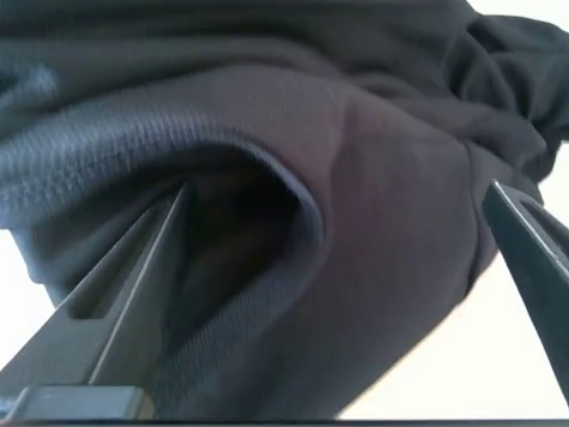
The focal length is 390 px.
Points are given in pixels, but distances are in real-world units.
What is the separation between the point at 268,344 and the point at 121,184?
70mm

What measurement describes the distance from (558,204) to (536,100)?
0.082m

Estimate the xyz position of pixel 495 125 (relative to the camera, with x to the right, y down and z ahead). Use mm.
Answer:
(139, -58, 244)

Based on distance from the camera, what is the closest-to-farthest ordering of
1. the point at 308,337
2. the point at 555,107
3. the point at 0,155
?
the point at 0,155 < the point at 308,337 < the point at 555,107

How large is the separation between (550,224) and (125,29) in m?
0.135

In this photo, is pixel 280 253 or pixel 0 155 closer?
pixel 0 155

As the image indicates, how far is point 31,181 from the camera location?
9.9 centimetres

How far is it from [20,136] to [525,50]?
0.332 m

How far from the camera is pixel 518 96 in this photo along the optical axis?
286mm

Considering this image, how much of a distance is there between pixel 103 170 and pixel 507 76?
11.72 inches

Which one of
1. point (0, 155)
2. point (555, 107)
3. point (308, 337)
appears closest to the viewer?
point (0, 155)

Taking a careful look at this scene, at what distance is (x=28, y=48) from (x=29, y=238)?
0.048 metres

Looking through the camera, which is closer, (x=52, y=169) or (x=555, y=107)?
(x=52, y=169)

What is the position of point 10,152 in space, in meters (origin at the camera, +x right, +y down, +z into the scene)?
(-0.066, -0.015, 0.098)

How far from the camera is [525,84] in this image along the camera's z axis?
0.928 feet

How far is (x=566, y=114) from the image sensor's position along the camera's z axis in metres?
0.287

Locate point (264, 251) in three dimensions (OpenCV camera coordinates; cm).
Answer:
(-0.7, 1.4, 14.0)

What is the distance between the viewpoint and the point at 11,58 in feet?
0.328

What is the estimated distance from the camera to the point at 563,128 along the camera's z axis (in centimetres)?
29.3

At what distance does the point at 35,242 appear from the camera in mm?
107

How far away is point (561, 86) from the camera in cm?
28.7

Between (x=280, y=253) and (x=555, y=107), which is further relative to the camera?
(x=555, y=107)

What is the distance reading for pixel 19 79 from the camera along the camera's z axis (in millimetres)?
101
